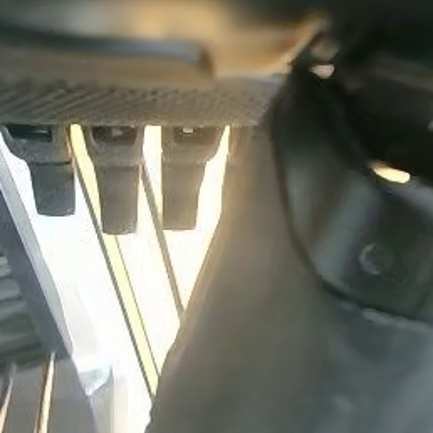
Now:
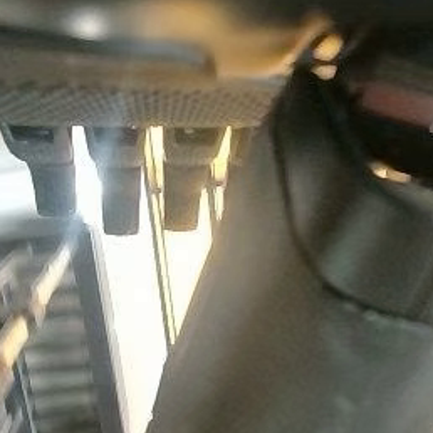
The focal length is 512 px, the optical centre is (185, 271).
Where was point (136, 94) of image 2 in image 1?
on the gripper
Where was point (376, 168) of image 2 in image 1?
on the gripper
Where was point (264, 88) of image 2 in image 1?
on the gripper
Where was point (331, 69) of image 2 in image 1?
on the gripper
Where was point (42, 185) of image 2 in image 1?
on the gripper
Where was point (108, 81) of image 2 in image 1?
on the gripper
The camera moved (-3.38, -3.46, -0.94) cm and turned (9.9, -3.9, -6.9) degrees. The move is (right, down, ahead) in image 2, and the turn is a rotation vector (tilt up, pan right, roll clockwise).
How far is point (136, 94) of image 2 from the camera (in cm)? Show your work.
In image 1: it moves with the camera, so can't triangulate
Depth ≈ 7.1 cm
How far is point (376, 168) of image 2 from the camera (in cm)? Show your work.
In image 1: it moves with the camera, so can't triangulate
Depth ≈ 4.4 cm
